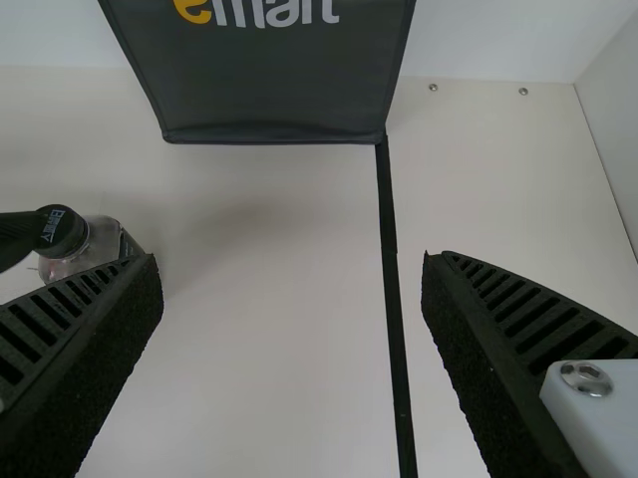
Q: How far off is the surface at (x=101, y=358) from whoever took this picture?
A: Roughly 8.2 cm
Q: From where this photo was taken, how far away is the bottle at (x=104, y=242)? Write "None" for anything that's not in the picture.
A: Roughly 32.6 cm
